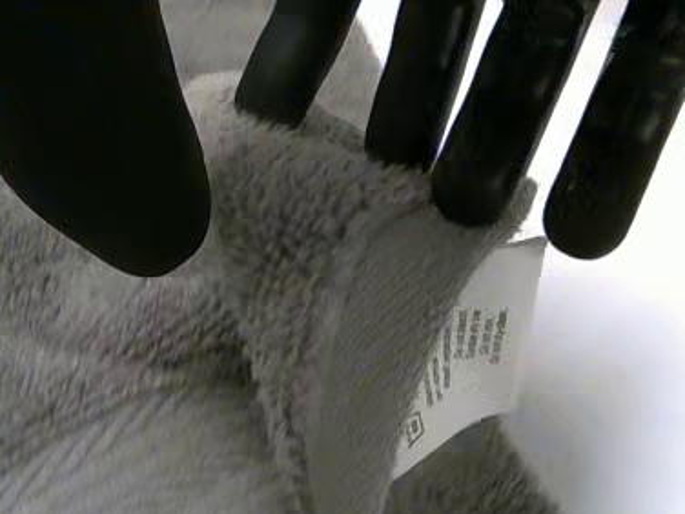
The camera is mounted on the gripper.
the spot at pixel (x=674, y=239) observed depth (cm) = 28.1
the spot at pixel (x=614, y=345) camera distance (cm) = 21.7
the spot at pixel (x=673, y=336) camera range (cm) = 22.8
